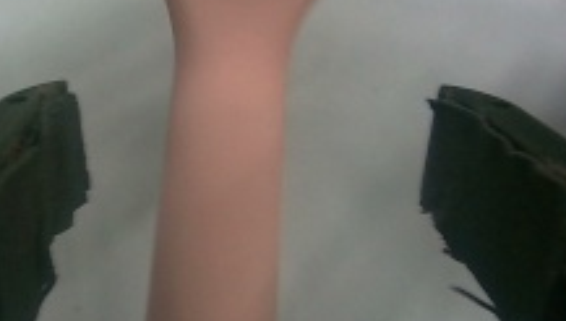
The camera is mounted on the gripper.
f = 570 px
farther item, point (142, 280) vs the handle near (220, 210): Point (142, 280).
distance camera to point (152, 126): 20 centimeters.
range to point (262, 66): 11 centimeters.
